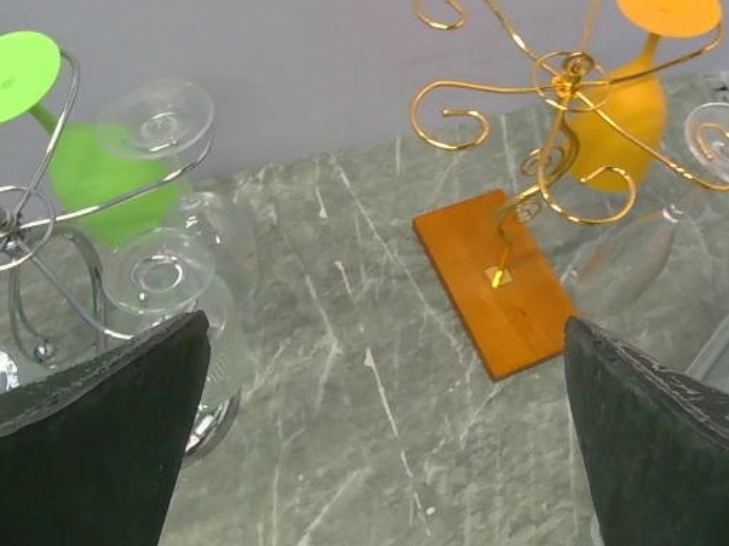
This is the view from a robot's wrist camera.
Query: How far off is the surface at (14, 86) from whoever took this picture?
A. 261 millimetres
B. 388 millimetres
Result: B
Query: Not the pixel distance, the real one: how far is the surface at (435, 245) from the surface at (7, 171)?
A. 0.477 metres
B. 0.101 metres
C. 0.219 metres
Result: A
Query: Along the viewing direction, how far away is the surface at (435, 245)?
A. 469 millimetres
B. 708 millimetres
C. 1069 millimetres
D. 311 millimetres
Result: B
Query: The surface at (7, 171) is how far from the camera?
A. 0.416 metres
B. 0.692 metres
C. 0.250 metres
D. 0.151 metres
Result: B
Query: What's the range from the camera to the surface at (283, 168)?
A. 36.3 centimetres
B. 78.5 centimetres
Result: B
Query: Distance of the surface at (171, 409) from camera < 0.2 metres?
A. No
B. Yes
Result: B
